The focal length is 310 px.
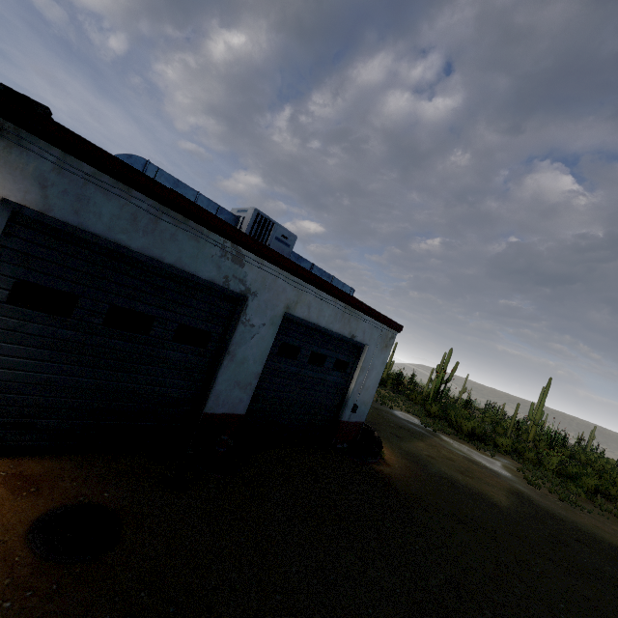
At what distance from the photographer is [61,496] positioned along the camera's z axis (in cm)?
391

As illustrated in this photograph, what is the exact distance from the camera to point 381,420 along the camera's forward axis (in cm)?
1798

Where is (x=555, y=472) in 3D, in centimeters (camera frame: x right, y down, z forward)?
(1951, 1294, 2444)

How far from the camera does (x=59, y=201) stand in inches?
152

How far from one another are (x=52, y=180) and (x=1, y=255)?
1.10 meters

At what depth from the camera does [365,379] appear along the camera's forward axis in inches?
380

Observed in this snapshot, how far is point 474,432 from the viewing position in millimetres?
24188

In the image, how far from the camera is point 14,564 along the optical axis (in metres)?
2.95

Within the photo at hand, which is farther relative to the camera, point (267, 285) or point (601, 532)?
point (601, 532)

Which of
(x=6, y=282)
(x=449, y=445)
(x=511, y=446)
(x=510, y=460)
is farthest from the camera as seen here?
(x=511, y=446)

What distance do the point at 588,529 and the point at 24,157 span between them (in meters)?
19.8

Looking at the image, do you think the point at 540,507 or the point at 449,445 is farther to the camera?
the point at 449,445

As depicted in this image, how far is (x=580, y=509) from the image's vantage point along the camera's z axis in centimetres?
1549

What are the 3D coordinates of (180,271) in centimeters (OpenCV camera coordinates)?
(-216, -62, 518)

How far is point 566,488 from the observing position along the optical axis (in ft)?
64.8

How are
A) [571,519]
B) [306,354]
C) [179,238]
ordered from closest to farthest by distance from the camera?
[179,238], [306,354], [571,519]

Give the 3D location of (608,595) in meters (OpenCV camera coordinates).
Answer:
(7.01, 6.69, 7.22)

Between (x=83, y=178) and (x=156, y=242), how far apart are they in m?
1.16

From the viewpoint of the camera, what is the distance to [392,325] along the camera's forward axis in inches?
389

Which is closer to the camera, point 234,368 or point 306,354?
point 234,368

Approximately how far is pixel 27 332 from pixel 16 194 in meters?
1.74

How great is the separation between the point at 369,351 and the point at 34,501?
7766mm

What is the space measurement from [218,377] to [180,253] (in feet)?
8.08
